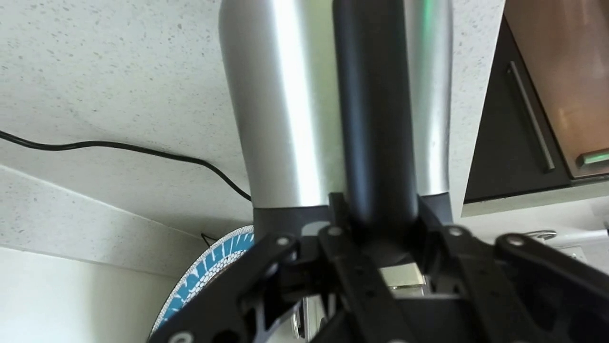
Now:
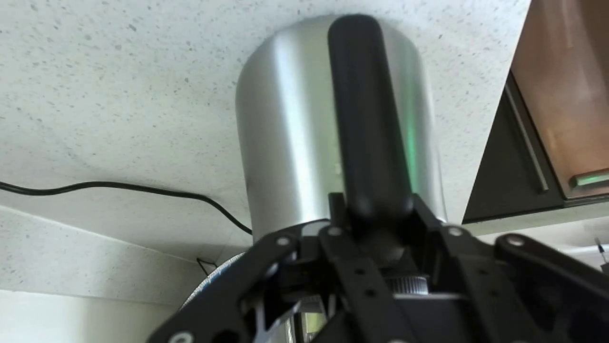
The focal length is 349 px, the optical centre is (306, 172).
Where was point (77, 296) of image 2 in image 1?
[83, 260]
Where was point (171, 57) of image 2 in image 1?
[164, 0]
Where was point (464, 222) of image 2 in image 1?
[467, 201]
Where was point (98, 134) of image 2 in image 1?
[98, 87]
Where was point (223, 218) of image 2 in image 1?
[225, 187]
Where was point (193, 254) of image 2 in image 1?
[197, 228]
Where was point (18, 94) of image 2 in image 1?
[19, 40]
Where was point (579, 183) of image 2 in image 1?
[586, 161]
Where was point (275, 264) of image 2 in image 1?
on the gripper
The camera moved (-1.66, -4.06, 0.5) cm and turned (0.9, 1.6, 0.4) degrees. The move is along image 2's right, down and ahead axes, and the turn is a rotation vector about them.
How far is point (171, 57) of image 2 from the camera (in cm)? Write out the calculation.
Match in image 1: (164, 0)
Lens distortion: small
Without the rotation = (164, 0) rotated by (-0.9, -1.6, -0.4) degrees = (152, 6)
Shift in y = 6 − 57 = -51 px
Pixels from centre = 6 − 172 = -166 px
Depth = (focal length × move down − pixels from centre × move ahead) / shift = (349 × (-4.06) − (-166) × 0.5) / (-51) = (-1416.94 − (-83)) / (-51) = -1333.94 / (-51) = 26.2 cm
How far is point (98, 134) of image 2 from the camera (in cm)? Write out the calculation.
Match in image 1: (98, 87)
Lens distortion: small
Without the rotation = (98, 87) rotated by (-0.9, -1.6, -0.4) degrees = (85, 93)
Shift in y = 93 − 134 = -41 px
Pixels from centre = 93 − 172 = -79 px
Depth = (focal length × move down − pixels from centre × move ahead) / shift = (349 × (-4.06) − (-79) × 0.5) / (-41) = (-1416.94 − (-39.5)) / (-41) = -1377.44 / (-41) = 33.6 cm
